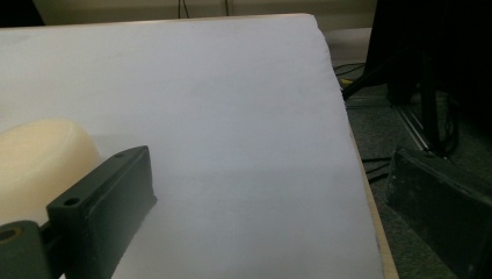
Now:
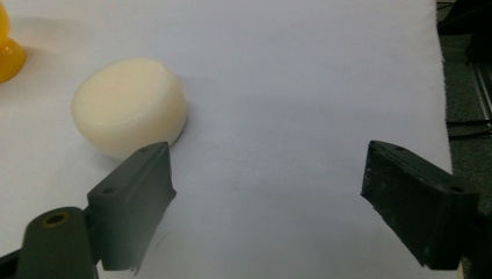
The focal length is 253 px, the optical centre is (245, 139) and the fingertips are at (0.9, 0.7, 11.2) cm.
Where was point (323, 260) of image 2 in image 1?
out of view
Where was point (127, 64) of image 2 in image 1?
[30, 124]
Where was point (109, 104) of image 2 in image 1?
[0, 163]
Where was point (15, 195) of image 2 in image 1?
out of view
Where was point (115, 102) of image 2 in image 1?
[8, 161]
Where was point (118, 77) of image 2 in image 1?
[18, 137]
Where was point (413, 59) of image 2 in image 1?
[318, 92]
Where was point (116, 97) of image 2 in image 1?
[10, 156]
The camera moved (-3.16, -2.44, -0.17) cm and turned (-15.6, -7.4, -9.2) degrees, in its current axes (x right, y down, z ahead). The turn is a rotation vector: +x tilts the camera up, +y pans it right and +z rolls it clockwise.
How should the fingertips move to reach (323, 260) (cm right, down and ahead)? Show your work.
In image 1: out of view, so can't triangulate
Depth by eye ≈ 13.0 cm
Right of the camera = (x − centre x) × depth ÷ focal length = (323 − 245) × 13.0 ÷ 253 = 4.0 cm
Down from the camera = (y − centre y) × depth ÷ focal length = (260 − 139) × 13.0 ÷ 253 = 6.2 cm
Offset = (right, down, depth) − fingertips = (4.0, 6.2, 13.0) − (0.9, 0.7, 11.2) = (3.1, 5.5, 1.8) cm
Between the fingers? no
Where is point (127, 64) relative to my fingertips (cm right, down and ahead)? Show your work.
In image 1: (30, 124)
Lens distortion: small
Corrected for the turn = (30, 124) rotated by (15.6, 7.4, 9.2) degrees = (79, 25)
Disparity in x = 79 − 127 = -48 px
Pixels from centre = 79 − 245 = -166 px
Depth = (focal length × move right − pixels from centre × move ahead) ÷ disparity = (253 × (-3.16) − (-166) × (-0.17)) ÷ (-48) = (-799.48 − 28.22) ÷ (-48) = -827.7 ÷ (-48) = 17.2 cm
Right of the camera = (x − centre x) × depth ÷ focal length = (127 − 245) × 17.2 ÷ 253 = -8.0 cm
Down from the camera = (y − centre y) × depth ÷ focal length = (64 − 139) × 17.2 ÷ 253 = -5.1 cm
Offset = (right, down, depth) − fingertips = (-8.0, -5.1, 17.2) − (0.9, 0.7, 11.2) = (-8.9, -5.8, 6.0) cm
Between the fingers? no
